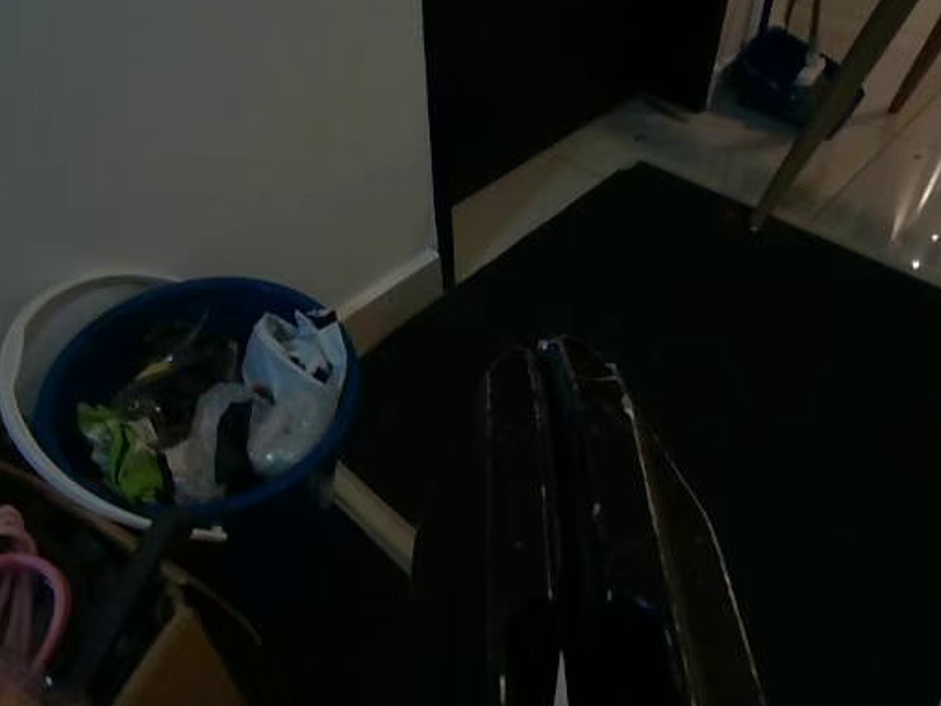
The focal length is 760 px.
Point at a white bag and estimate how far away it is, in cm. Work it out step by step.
Location: (289, 367)
Edges: (256, 394), (341, 394)
Apparent size = 341 - 256 = 85 px
Physical size ≈ 9.0 cm
Distance from the camera = focal length × physical size / apparent size = 760 × 9.0 / 85 = 80.5 cm
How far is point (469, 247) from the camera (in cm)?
128.1
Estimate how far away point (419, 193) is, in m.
1.096
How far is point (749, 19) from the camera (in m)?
1.651
